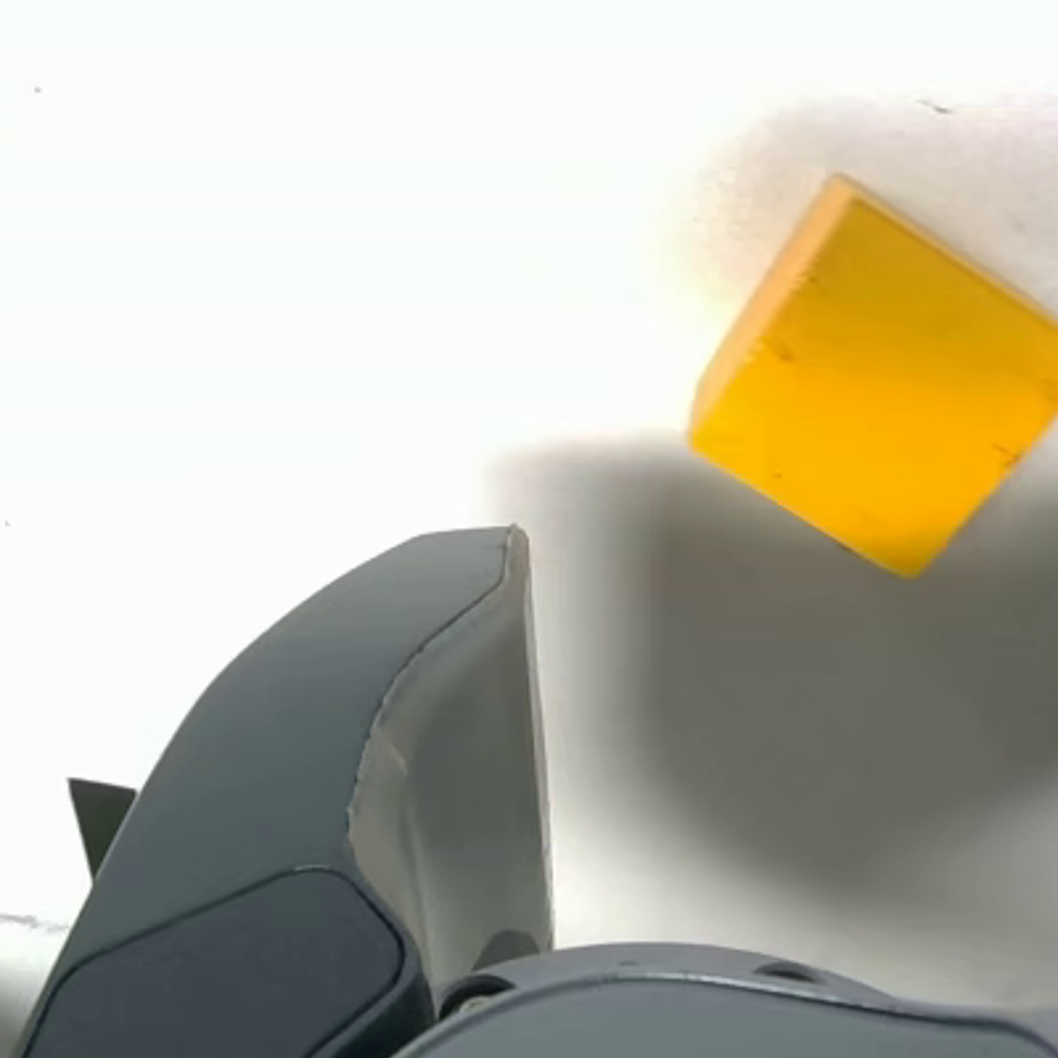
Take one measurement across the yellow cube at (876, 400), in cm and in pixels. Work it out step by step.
Physical size: about 4.0 cm
Endpoints: (800, 514), (969, 265)
Size in the image = sqrt((969 - 800)^2 + (514 - 265)^2) = 301 px
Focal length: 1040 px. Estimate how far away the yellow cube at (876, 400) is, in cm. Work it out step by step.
Depth = focal length * physical size / size in the image = 1040 * 4.0 / 301 = 13.8 cm
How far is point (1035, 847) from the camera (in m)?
0.219
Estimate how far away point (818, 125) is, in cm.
16.4
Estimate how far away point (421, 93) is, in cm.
17.3
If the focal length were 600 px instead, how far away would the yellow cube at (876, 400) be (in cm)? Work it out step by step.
Depth = focal length * physical size / size in the image = 600 * 4.0 / 301 = 8.0 cm
